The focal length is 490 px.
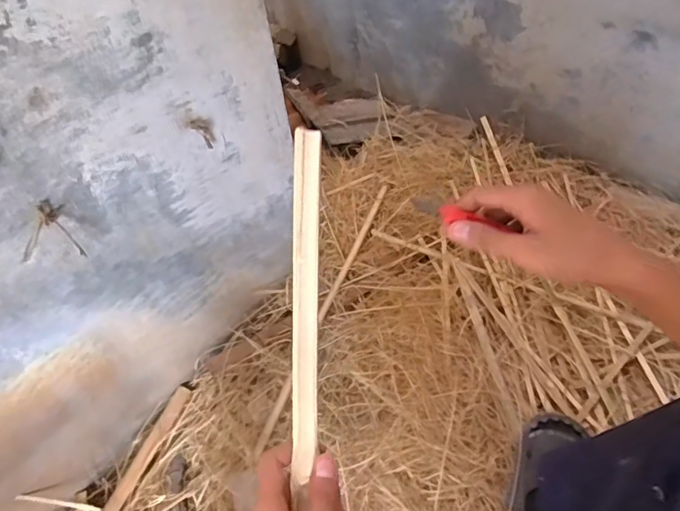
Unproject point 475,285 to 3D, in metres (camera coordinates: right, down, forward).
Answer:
(0.285, 0.064, 1.027)

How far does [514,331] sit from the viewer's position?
976 millimetres

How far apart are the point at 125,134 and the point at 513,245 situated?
0.537m

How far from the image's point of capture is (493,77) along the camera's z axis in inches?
51.92

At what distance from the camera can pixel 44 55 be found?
547 millimetres

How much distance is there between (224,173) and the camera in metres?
0.839

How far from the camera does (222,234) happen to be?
90.7 centimetres

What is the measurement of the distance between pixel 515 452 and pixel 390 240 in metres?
0.526

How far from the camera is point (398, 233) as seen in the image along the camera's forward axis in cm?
117.4

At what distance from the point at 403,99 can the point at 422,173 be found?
423 mm

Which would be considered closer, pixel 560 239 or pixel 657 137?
pixel 560 239

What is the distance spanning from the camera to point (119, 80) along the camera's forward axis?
62.6 centimetres

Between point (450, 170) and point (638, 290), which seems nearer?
point (638, 290)

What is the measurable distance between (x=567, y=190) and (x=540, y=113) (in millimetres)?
233

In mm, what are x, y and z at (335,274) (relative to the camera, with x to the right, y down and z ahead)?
(-10, 44, 1124)

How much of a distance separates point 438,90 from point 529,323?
791 millimetres

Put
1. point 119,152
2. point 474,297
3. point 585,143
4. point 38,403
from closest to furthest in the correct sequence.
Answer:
point 119,152 < point 38,403 < point 474,297 < point 585,143

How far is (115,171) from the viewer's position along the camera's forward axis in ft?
2.243

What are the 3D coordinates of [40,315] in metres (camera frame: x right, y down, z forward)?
(-0.433, 0.087, 0.705)

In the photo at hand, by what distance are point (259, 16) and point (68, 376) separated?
639 mm

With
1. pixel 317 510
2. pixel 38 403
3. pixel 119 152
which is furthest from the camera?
pixel 38 403

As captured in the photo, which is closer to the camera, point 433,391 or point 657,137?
point 433,391

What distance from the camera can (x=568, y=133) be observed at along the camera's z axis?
1254 mm
